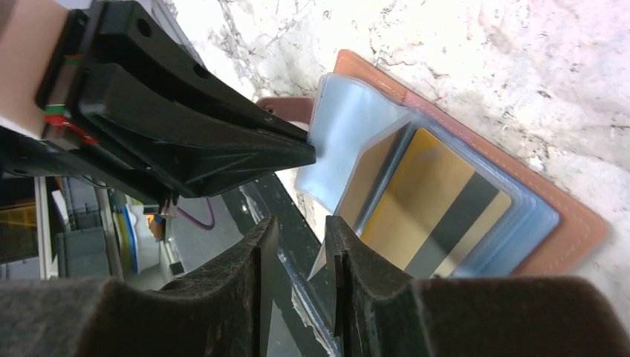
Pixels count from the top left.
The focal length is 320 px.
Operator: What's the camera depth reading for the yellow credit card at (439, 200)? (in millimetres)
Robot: 152 mm
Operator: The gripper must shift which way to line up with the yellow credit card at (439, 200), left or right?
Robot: Right
